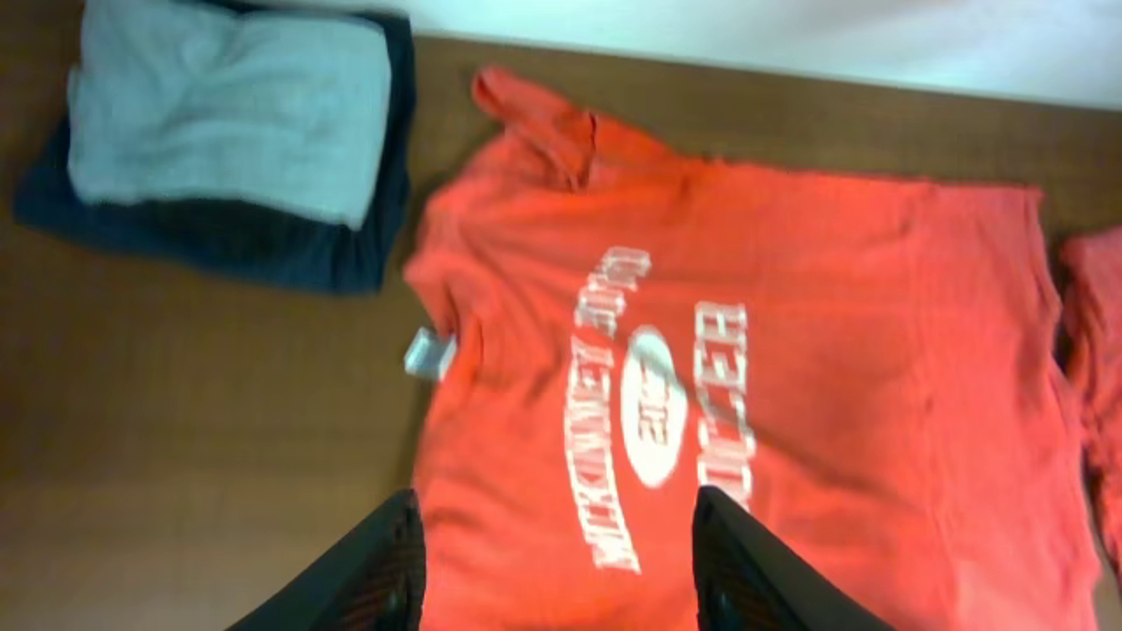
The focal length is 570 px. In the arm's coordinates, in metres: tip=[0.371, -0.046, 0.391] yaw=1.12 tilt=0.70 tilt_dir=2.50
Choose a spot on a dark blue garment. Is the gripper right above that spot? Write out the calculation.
Dark blue garment: pixel (239, 239)
Spot straight below the gripper: (484, 464)
Offset right in the image: about -0.198 m
Offset up in the image: about 0.170 m
Image right, in the arm's axes = (cos(yaw), sin(yaw)) = (cos(1.12), sin(1.12)) = (0.436, 0.900)
Image up, in the arm's axes = (-sin(yaw), cos(yaw)) = (-0.900, 0.436)
Move = offset right * image right + offset up * image up = -0.198 * (0.436, 0.900) + 0.170 * (-0.900, 0.436) = (-0.239, -0.104) m
New position = tip + move = (0.371, -0.046) + (-0.239, -0.104) = (0.132, -0.150) m
Length of the move = sqrt((-0.239)^2 + (-0.104)^2) = 0.261 m
Lined up (within 0.02 m)? 0.261 >= 0.02, so no
